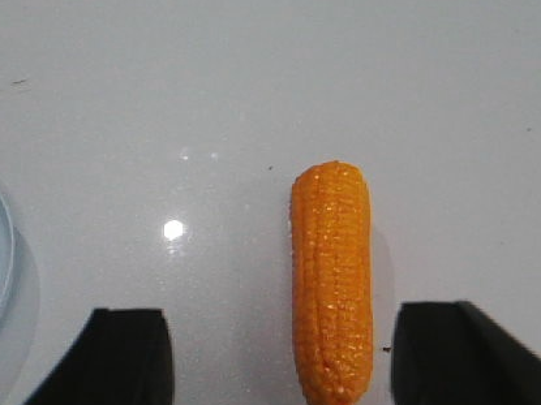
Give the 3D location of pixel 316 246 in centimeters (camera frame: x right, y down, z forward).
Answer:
(2.3, 2.2, 32.1)

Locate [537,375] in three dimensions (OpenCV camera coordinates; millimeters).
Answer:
(36, 23, 88)

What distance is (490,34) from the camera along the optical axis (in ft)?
1.460

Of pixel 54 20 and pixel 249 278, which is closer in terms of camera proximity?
pixel 249 278

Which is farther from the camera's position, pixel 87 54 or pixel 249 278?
pixel 87 54

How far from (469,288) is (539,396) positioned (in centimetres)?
27.5

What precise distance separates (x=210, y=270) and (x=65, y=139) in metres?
0.144

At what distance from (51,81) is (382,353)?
0.978 ft

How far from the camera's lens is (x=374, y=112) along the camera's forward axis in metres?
0.418

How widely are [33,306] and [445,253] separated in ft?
0.765

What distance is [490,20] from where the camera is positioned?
0.453 meters

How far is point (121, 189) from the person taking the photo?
40.3 centimetres

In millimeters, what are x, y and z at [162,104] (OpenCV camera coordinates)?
(-74, -67, 438)

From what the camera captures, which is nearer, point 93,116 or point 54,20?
point 93,116

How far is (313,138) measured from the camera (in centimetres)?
41.1

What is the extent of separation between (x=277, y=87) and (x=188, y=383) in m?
0.205

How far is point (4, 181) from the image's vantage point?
415 millimetres

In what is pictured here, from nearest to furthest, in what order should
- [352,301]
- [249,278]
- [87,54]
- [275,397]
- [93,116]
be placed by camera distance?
[352,301]
[275,397]
[249,278]
[93,116]
[87,54]

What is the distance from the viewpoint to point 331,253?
318mm

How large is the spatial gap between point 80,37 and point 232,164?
173mm

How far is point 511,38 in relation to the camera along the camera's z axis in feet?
1.447

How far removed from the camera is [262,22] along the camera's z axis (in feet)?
1.548

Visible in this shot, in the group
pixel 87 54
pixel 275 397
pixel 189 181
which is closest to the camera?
pixel 275 397
